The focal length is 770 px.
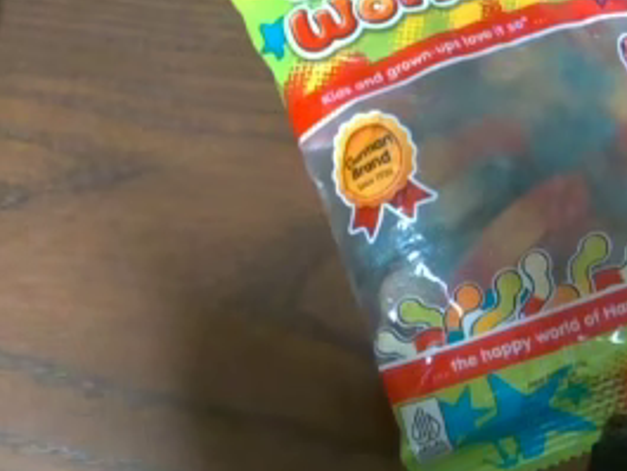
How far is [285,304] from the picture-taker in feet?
0.69

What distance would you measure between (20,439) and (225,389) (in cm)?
5.5

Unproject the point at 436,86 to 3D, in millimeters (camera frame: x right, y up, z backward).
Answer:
(31, 38, -199)

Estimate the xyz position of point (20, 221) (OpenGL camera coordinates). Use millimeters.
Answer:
(-84, 4, -212)

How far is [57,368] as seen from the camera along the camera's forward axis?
0.20 metres

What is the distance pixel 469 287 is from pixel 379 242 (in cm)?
2.4

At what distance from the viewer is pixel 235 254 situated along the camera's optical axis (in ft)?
0.70

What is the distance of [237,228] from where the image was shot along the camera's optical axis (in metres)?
0.22

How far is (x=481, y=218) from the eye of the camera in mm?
193

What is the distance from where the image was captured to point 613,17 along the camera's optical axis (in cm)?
21.2

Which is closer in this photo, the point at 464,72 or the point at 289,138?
the point at 464,72

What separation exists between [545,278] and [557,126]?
3.8 cm

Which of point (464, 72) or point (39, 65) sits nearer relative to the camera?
point (464, 72)

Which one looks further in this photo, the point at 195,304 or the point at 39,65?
the point at 39,65

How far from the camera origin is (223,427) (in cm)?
19.9

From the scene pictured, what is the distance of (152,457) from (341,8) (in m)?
0.13

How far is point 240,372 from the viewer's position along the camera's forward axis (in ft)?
0.67

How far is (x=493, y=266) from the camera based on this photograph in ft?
0.63

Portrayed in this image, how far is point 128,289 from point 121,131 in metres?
0.05

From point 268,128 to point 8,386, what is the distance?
10.3 cm

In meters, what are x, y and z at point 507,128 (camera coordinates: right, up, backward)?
(0.047, 0.027, -0.198)
